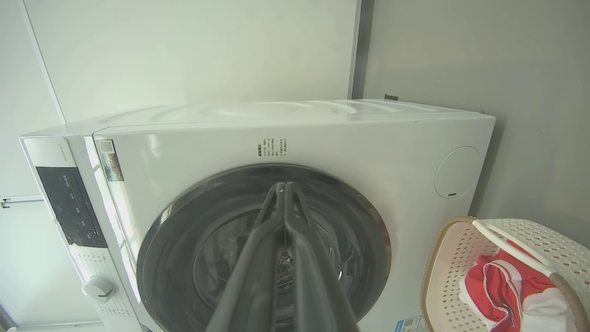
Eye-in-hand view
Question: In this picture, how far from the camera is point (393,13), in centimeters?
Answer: 79.3 centimeters

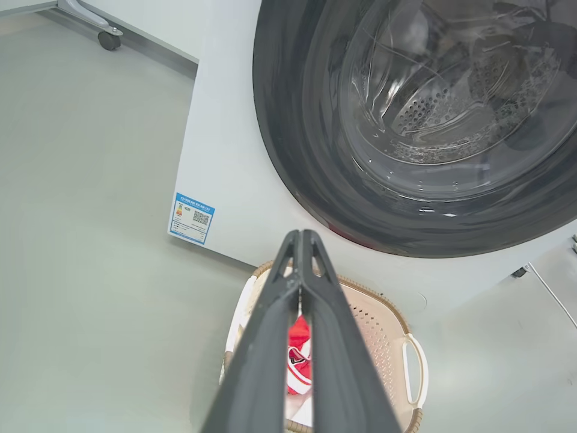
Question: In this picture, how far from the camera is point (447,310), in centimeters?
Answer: 62.4 centimeters

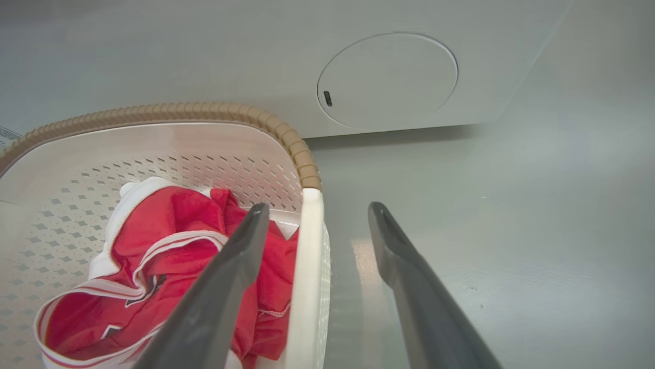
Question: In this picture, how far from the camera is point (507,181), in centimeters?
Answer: 29.8 centimeters

